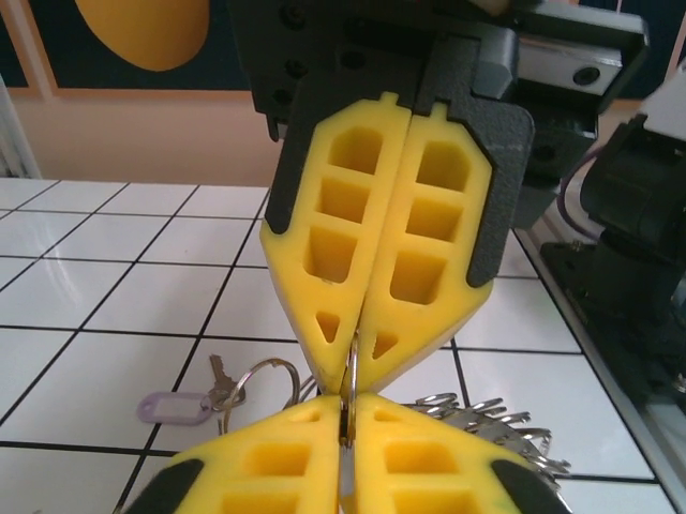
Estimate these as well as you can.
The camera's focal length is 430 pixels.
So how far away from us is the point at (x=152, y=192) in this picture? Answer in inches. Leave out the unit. 22.3
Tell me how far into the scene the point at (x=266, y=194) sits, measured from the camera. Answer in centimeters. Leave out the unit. 56.3
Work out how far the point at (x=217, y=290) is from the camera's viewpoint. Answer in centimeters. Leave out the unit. 38.6
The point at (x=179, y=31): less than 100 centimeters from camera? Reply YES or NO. YES
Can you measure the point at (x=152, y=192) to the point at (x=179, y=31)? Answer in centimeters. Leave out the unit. 21.7
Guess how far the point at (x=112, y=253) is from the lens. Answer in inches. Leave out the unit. 17.2
